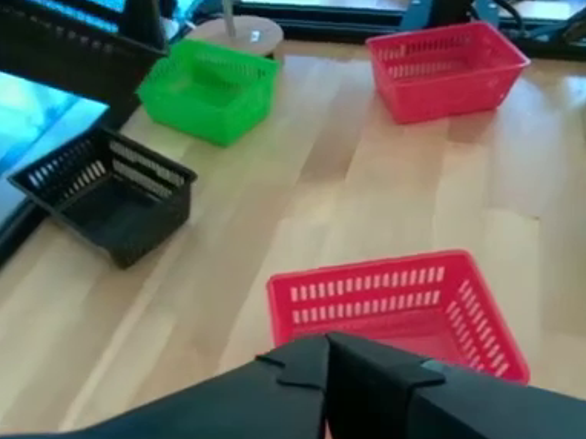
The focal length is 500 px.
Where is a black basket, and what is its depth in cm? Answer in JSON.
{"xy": [105, 184], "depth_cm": 52.8}
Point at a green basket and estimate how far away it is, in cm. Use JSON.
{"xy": [206, 88], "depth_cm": 66.6}
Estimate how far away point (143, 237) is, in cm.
44.8
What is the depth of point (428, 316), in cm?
40.1
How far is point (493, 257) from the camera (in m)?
0.444
